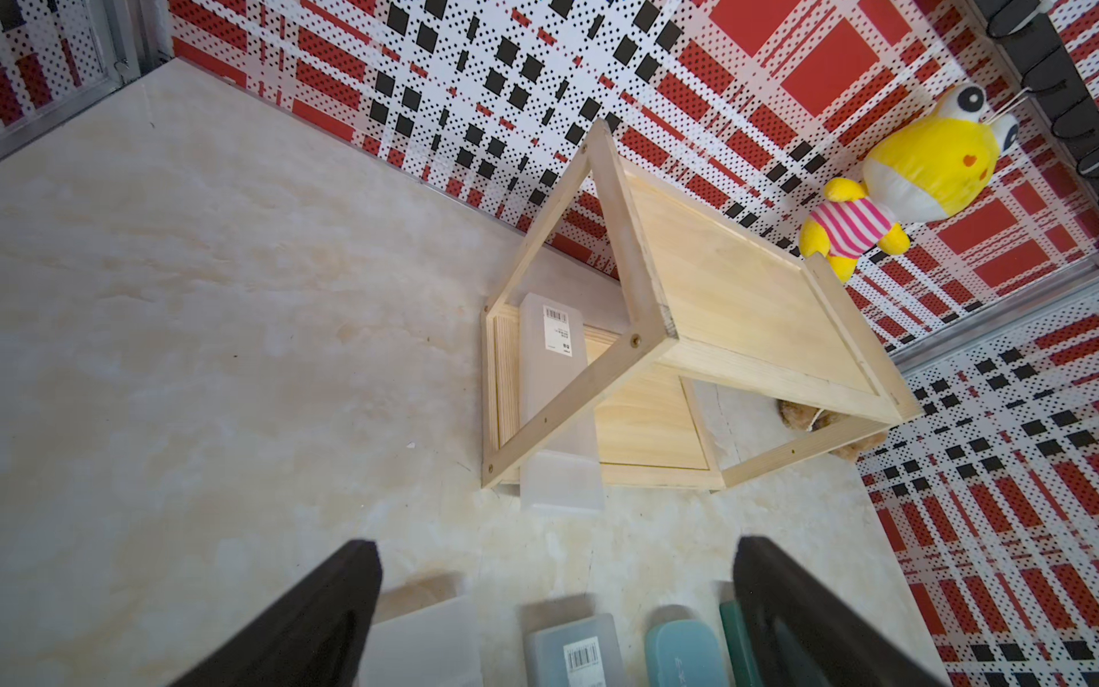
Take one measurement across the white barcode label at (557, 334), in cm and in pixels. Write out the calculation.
Real size ≈ 4.9 cm
Endpoints: (555, 309), (559, 352)
Size in pixels = √((559 − 555)² + (352 − 309)²) = 43 px
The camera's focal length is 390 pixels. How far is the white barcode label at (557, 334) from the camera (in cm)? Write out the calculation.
Depth = focal length × real size / size in pixels = 390 × 4.9 / 43 = 44.4 cm
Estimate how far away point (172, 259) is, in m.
0.300
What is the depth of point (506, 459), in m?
0.305
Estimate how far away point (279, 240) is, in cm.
35.4
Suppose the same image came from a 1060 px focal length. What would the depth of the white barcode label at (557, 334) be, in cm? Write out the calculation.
Depth = focal length × real size / size in pixels = 1060 × 4.9 / 43 = 120.8 cm
